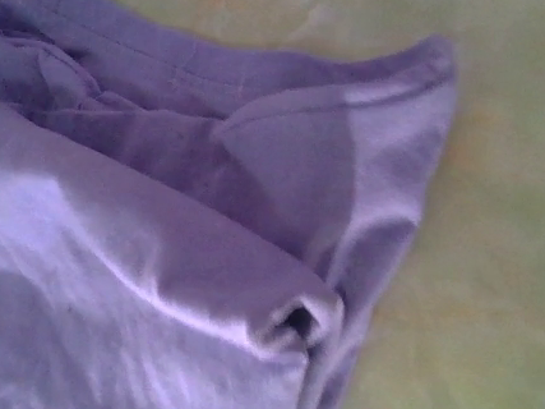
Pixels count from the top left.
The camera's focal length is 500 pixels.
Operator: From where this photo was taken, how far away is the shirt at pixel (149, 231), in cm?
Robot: 13.8 cm.
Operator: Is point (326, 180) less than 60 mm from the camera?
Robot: Nope.
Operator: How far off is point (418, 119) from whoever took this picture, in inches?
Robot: 5.8 in.
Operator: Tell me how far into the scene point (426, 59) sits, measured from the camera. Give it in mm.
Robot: 162 mm.
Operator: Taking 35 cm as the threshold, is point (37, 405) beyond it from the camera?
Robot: Nope.
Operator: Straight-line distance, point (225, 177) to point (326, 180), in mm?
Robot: 38 mm.
